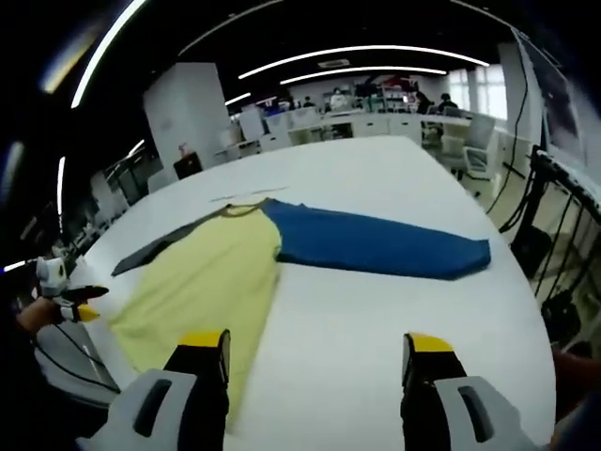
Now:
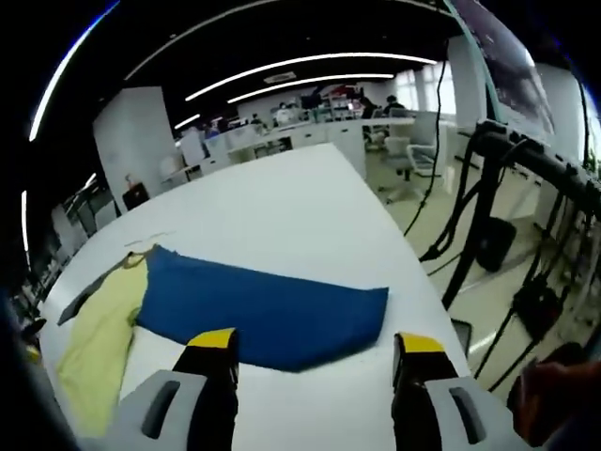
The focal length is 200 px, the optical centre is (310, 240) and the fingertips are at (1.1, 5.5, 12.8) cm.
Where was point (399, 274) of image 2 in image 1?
[490, 235]
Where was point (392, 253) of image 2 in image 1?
[480, 222]
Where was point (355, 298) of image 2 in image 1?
[463, 242]
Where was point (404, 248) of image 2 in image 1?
[488, 221]
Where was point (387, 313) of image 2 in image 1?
[487, 254]
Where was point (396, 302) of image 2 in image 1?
[493, 251]
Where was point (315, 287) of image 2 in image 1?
[429, 233]
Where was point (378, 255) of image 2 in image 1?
[472, 222]
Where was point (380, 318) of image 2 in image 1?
[485, 256]
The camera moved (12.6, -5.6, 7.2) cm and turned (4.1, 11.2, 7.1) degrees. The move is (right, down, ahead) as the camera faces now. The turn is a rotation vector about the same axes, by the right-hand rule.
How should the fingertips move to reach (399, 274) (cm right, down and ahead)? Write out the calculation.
Same point in image 1: (490, 235)
Lens distortion: too large to triangulate
Depth ≈ 18.9 cm
Right of the camera ≈ 9.1 cm
Down from the camera ≈ 3.5 cm
Offset = (right, down, depth) - fingertips = (9.1, 3.5, 18.9) - (1.1, 5.5, 12.8) = (8.0, -2.0, 6.1) cm
Is that point where the fingertips would close? no
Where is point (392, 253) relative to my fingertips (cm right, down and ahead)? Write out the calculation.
Same point in image 1: (480, 222)
Lens distortion: too large to triangulate
Depth ≈ 22.0 cm
Right of the camera ≈ 9.5 cm
Down from the camera ≈ 1.5 cm
Offset = (right, down, depth) - fingertips = (9.5, 1.5, 22.0) - (1.1, 5.5, 12.8) = (8.4, -4.0, 9.2) cm
Is that point where the fingertips would close? no
